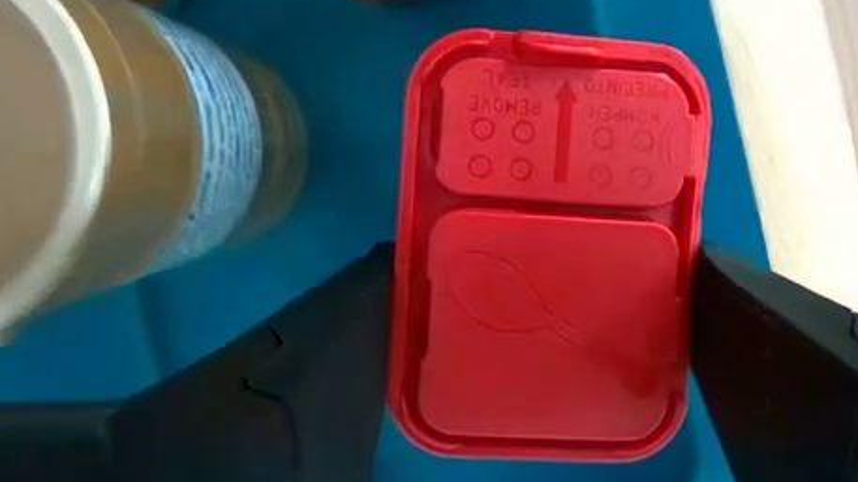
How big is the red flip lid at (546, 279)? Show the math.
Physical size ≈ 6.6 cm
Edges: (535, 458), (563, 37)
Size in the image = √((563 - 535)² + (458 - 37)²) = 422 px
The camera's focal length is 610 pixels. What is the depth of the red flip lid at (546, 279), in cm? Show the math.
Distance = focal length × physical size / size in the image = 610 × 6.6 / 422 = 9.5 cm
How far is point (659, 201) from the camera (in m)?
0.095
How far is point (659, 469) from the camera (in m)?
0.205
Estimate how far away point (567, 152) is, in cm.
9.4
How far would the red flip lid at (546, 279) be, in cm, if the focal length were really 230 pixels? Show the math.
Distance = focal length × physical size / size in the image = 230 × 6.6 / 422 = 3.6 cm
